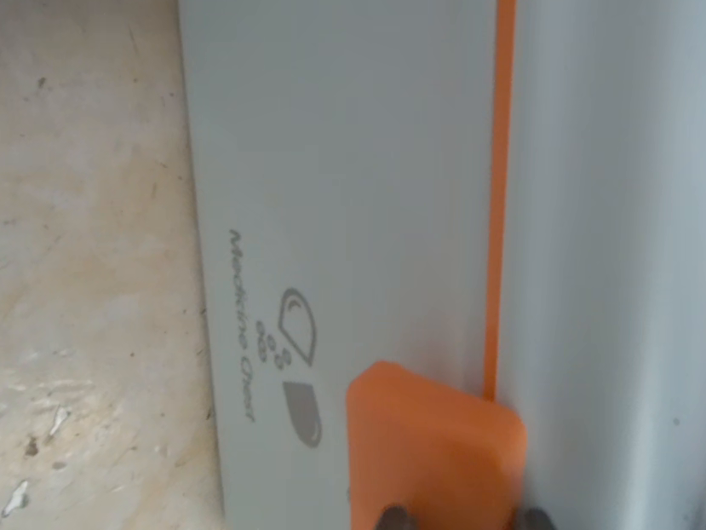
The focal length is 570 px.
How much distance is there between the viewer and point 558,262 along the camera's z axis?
0.252 ft

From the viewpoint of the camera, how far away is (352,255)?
11.7cm

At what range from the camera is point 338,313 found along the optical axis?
0.127 m

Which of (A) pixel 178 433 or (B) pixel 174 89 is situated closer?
(B) pixel 174 89

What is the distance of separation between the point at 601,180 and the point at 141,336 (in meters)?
0.158

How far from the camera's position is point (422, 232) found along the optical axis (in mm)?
97

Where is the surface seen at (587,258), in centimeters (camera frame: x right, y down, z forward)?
(3.2, -0.1, 7.5)

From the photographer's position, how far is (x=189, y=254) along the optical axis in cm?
19.4

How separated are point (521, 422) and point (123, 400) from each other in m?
0.145

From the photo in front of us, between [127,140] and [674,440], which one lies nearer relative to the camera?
[674,440]

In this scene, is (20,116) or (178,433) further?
(178,433)

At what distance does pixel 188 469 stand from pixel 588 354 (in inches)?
6.75

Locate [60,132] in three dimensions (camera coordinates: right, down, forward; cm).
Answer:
(-7.6, -3.4, 16.3)

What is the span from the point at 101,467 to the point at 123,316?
45 mm

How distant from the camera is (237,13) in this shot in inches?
5.43

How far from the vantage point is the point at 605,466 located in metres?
0.081

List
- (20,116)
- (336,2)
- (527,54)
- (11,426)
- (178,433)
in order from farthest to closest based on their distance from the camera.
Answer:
(178,433) → (11,426) → (20,116) → (336,2) → (527,54)

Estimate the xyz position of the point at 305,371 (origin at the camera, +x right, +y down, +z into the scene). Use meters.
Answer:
(-0.010, 0.024, 0.145)

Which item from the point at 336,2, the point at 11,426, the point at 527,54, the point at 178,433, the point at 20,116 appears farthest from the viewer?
the point at 178,433

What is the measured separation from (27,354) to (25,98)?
0.213 ft

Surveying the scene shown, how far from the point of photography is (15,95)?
156 millimetres

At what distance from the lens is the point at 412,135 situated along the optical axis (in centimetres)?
9.4

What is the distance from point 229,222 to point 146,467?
8.9 cm
